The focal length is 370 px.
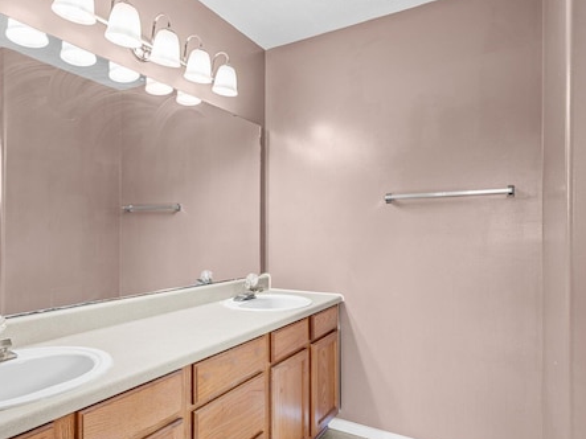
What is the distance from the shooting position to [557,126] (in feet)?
3.76

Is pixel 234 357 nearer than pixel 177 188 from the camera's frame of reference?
Yes

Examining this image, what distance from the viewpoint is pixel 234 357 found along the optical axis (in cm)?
138

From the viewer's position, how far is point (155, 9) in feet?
5.95

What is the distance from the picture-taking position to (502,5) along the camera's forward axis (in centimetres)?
188

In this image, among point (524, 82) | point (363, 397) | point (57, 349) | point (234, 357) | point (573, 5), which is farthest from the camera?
point (363, 397)

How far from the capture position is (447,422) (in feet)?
6.31

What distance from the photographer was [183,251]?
1.94 metres

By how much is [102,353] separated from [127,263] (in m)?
0.60

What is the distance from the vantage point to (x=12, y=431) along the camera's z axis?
2.40 ft

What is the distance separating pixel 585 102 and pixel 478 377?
153cm

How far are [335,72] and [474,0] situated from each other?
31.8 inches

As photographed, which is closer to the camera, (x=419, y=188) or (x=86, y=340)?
(x=86, y=340)

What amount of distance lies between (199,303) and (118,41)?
50.0 inches

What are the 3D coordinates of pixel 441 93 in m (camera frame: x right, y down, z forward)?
(0.80, -0.68, 2.00)

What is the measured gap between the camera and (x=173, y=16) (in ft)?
6.26

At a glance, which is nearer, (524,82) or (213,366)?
(213,366)

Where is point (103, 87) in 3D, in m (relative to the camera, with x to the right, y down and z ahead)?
(-0.81, -0.56, 1.58)

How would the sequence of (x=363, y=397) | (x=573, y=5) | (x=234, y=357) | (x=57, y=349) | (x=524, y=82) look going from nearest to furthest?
1. (x=573, y=5)
2. (x=57, y=349)
3. (x=234, y=357)
4. (x=524, y=82)
5. (x=363, y=397)

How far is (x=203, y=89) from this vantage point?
2.09m

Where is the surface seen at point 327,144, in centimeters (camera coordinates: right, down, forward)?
(22, -47, 232)

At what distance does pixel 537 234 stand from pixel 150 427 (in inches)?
71.6

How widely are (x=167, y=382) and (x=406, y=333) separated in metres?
1.41
